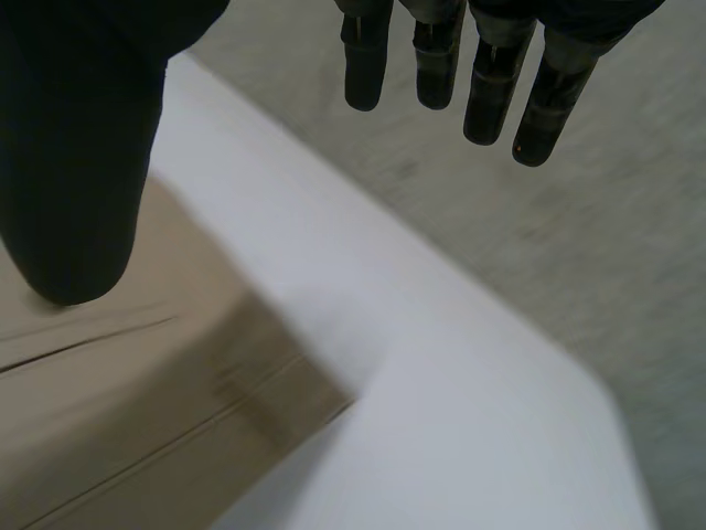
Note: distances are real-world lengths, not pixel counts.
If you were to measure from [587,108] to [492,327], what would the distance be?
12.57 inches

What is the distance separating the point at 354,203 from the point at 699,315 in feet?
1.66

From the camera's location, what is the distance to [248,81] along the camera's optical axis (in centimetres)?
71.4

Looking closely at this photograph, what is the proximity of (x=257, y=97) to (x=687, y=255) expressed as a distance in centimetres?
67.4

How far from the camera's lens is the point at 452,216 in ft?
2.19

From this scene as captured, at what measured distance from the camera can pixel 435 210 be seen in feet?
2.21

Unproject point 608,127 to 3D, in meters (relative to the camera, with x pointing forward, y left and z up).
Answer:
(0.560, -0.337, 0.174)

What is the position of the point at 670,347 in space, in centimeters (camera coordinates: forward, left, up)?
(61.8, -46.1, -12.3)

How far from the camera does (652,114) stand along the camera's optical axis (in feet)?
1.77

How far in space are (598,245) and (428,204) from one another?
0.808 ft

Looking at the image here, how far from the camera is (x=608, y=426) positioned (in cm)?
62.2

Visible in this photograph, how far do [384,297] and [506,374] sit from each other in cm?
19.8

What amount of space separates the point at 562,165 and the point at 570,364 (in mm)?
305

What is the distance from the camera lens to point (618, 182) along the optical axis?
22.68 inches

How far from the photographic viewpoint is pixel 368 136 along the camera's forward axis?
67.2 cm

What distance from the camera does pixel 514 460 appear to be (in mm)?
490

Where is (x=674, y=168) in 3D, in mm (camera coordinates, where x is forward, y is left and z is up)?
(549, -416, 119)

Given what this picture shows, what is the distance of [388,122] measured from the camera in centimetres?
65.6
